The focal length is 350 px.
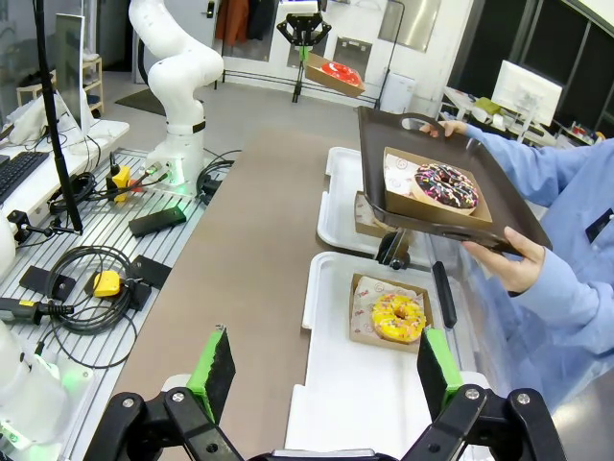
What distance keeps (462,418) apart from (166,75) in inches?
35.60

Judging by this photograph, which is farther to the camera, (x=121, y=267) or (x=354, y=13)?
(x=354, y=13)

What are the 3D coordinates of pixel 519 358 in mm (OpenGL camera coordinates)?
(387, -219, -530)

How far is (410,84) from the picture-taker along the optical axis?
370.4cm

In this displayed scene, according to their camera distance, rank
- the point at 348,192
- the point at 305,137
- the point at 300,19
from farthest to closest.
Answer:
the point at 305,137, the point at 348,192, the point at 300,19

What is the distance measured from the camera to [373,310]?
0.562 metres

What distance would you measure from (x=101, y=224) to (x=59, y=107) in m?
0.650

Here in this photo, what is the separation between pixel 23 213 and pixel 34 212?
0.241 feet

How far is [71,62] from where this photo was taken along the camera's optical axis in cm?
74.8

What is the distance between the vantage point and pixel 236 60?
3.950m

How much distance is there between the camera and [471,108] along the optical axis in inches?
108.09

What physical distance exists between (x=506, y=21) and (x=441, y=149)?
156.23 inches

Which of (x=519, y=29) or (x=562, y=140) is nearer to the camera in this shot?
(x=562, y=140)

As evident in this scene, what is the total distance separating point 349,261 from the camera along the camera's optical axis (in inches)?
25.42

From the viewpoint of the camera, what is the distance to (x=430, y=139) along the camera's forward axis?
0.714 meters

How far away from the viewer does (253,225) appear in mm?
716

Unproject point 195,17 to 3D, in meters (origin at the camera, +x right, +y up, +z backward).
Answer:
(-1.327, 2.594, -3.359)

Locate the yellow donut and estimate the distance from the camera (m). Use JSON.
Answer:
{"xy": [399, 318], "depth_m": 0.553}
